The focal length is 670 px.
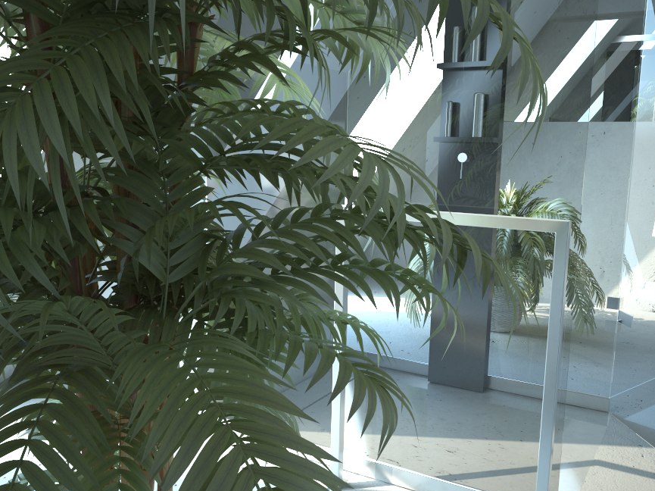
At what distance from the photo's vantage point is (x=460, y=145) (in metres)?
1.84

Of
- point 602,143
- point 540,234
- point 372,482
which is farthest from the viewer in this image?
point 602,143

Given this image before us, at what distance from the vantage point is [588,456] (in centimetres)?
230

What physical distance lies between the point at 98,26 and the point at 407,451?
1.66m

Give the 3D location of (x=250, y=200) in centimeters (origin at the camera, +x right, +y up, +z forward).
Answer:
(-26, 15, 222)

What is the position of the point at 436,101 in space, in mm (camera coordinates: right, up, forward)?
(301, 396, 1864)

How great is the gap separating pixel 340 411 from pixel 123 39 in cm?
151

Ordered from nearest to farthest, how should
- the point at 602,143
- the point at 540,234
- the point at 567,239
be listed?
the point at 567,239 → the point at 540,234 → the point at 602,143

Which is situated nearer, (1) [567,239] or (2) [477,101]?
(1) [567,239]

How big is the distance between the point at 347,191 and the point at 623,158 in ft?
6.80

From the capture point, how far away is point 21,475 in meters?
0.99

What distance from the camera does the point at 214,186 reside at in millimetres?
2287

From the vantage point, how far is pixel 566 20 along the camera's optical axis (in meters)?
1.68

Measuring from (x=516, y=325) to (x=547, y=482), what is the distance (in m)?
0.40

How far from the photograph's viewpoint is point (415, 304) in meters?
1.96

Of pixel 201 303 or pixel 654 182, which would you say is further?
pixel 654 182

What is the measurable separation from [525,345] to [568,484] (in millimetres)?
598

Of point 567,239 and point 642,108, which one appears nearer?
point 567,239

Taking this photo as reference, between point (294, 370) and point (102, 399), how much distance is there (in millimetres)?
1412

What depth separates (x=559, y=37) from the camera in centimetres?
169

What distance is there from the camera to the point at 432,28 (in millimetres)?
1846

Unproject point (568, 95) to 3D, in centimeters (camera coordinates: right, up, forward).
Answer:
(60, 38, 169)

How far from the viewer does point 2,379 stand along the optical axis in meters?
2.80
